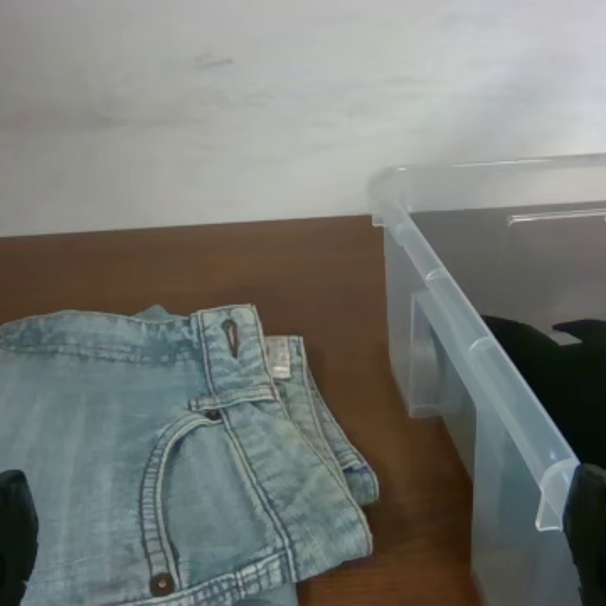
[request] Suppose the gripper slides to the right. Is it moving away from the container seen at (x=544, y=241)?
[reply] No.
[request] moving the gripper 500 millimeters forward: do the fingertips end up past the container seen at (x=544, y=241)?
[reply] Yes.
